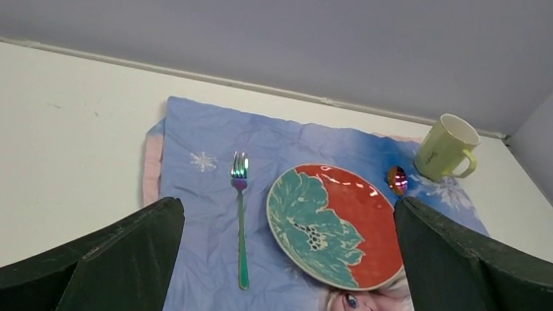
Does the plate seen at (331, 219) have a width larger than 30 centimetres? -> No.
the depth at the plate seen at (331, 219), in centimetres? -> 56.2 centimetres.
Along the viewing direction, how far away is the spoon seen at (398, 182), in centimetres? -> 67.2 centimetres.
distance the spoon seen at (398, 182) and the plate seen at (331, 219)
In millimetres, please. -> 173 millimetres.
